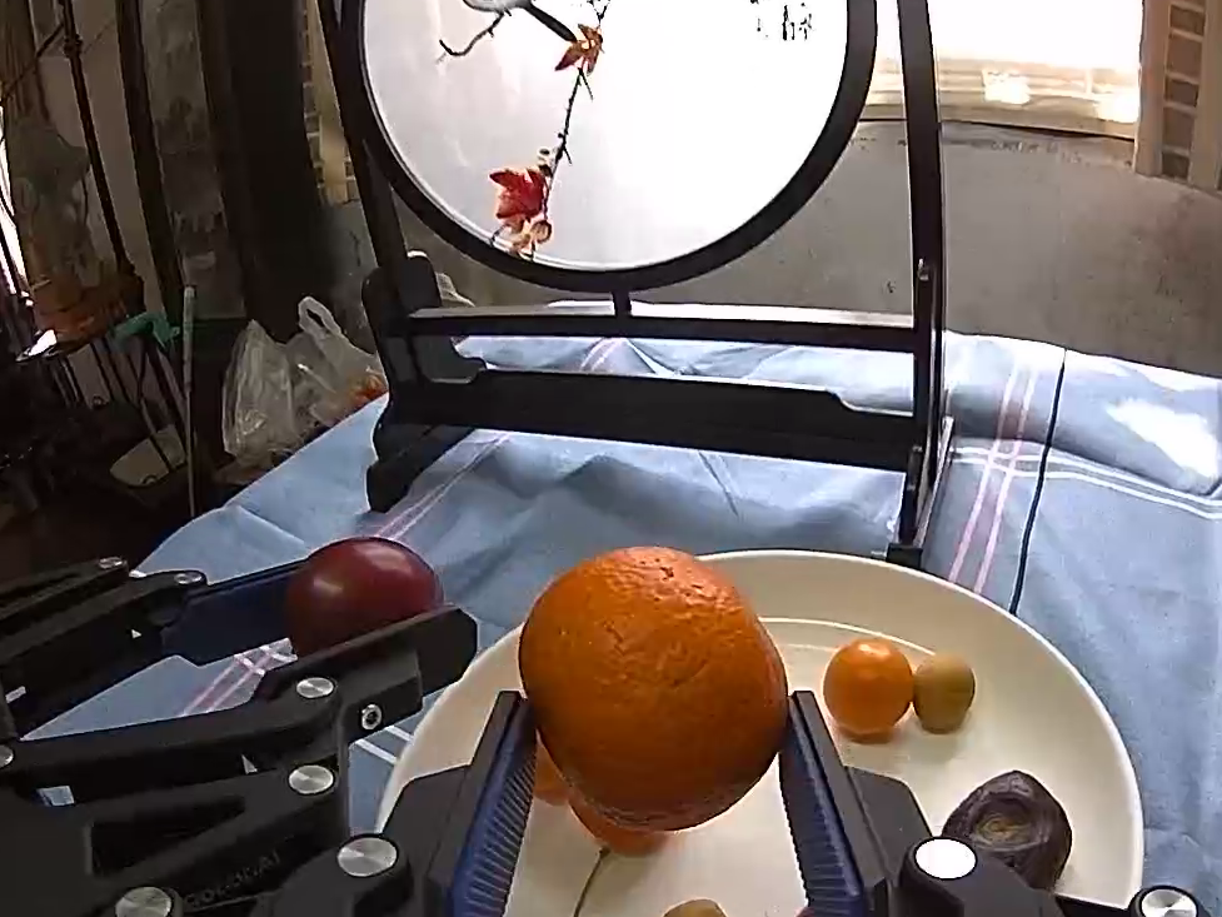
What's the grasp width for the large orange at (651, 668)? Answer: Maybe 0.035 m.
